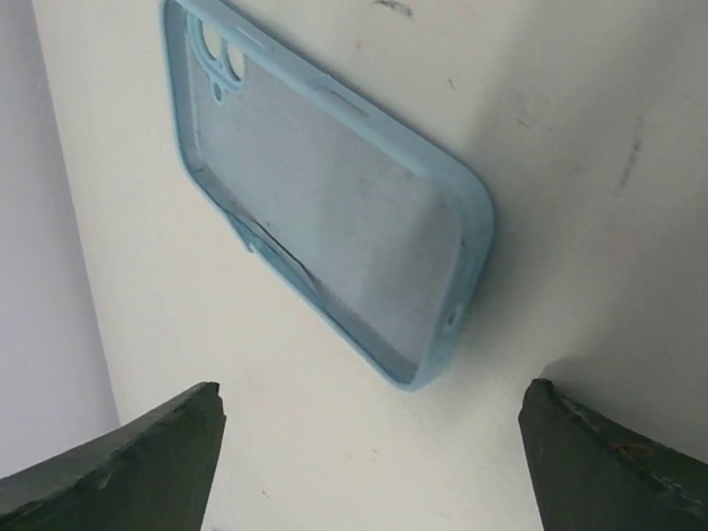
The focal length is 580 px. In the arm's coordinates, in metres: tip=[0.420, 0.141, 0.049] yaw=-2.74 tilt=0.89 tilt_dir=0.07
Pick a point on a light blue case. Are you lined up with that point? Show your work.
Light blue case: at (350, 203)
Where the gripper would land if it went straight down: (452, 346)
Error right in the picture ≈ -0.046 m
Error up in the picture ≈ 0.028 m
Picture right, in the arm's axes = (cos(yaw), sin(yaw)) = (cos(-2.74), sin(-2.74)) = (-0.920, -0.391)
Picture up, in the arm's axes = (-sin(yaw), cos(yaw)) = (0.391, -0.920)
Move = error right · picture right + error up · picture up = -0.046 · (-0.920, -0.391) + 0.028 · (0.391, -0.920) = (0.053, -0.008) m
New position = tip + move = (0.420, 0.141) + (0.053, -0.008) = (0.473, 0.133) m
Length of the move = √(0.053² + (-0.008)²) = 0.054 m
Lined up (within 0.02 m)? 0.054 ≥ 0.02, so no
